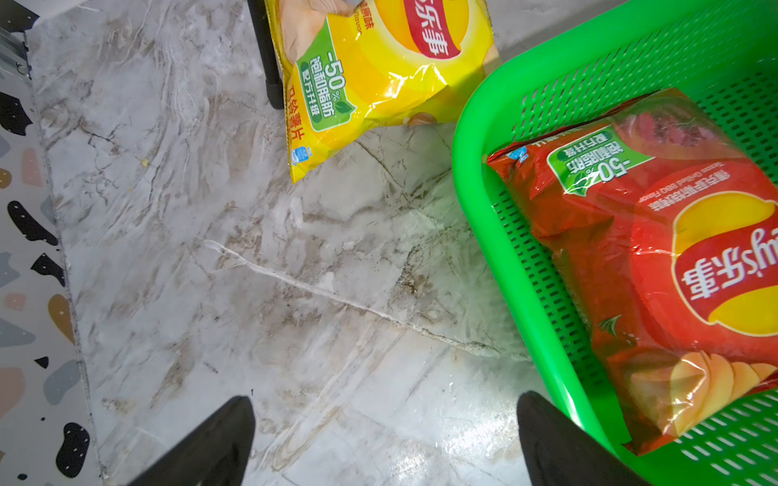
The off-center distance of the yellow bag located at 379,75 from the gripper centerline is 3 mm left.
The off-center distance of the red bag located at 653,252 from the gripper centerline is 155 mm right.
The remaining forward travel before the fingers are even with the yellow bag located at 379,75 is 164 mm.
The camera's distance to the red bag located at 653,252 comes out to 157 mm.
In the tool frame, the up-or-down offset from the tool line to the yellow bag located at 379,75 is 106 mm up.
